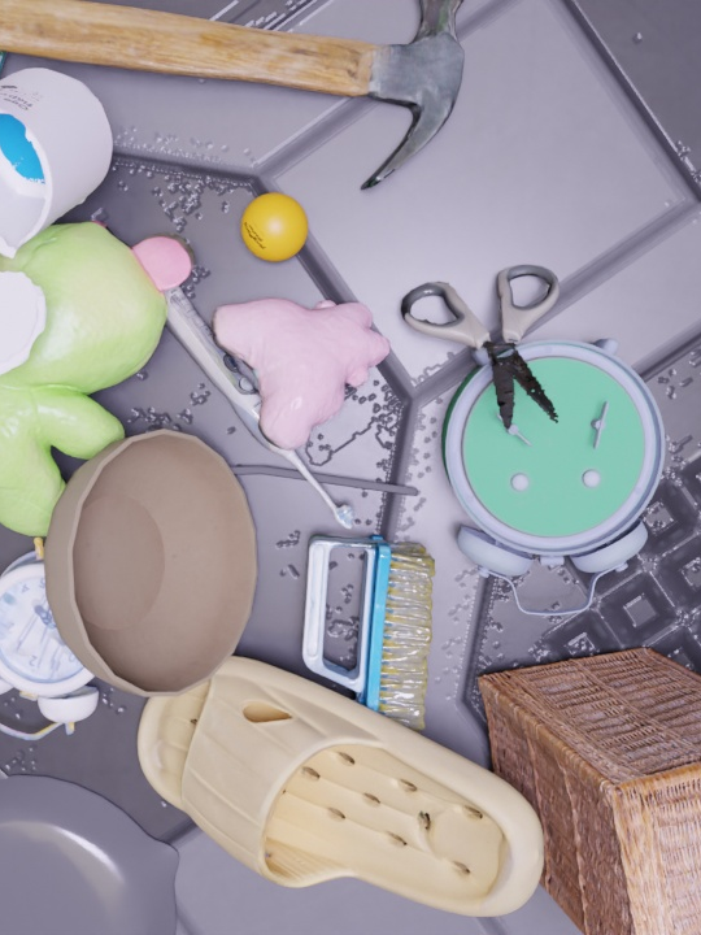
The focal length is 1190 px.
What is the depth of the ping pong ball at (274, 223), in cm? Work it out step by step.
Edges: (274, 192), (274, 262)
Real size across the line of sight ≈ 4.2 cm
Apparent size = 262 - 192 = 70 px
Depth = focal length × real size / apparent size = 1190 × 4.2 / 70 = 71.4 cm
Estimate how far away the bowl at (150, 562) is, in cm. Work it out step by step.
Edges: (150, 431), (150, 697)
Real size across the line of sight ≈ 15.5 cm
Apparent size = 697 - 431 = 266 px
Depth = focal length × real size / apparent size = 1190 × 15.5 / 266 = 69.3 cm
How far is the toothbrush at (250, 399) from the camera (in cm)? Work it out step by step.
Edges: (165, 291), (346, 528)
Real size across the line of sight ≈ 18.1 cm
Apparent size = √((346 - 165)² + (528 - 291)²) = 298 px
Depth = focal length × real size / apparent size = 1190 × 18.1 / 298 = 72.3 cm
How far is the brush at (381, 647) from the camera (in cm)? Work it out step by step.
Edges: (376, 535), (375, 710)
Real size across the line of sight ≈ 10.6 cm
Apparent size = √((376 - 375)² + (710 - 535)²) = 175 px
Depth = focal length × real size / apparent size = 1190 × 10.6 / 175 = 72.1 cm
